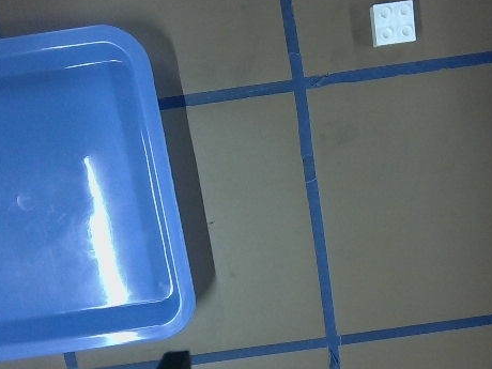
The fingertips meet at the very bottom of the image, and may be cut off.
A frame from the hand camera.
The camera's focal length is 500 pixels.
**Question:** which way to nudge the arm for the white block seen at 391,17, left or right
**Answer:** Right.

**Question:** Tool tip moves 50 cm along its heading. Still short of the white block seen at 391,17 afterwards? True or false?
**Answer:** False.

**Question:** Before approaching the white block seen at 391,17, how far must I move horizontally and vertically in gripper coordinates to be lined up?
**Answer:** 5.8 cm to the right / 16.0 cm up.

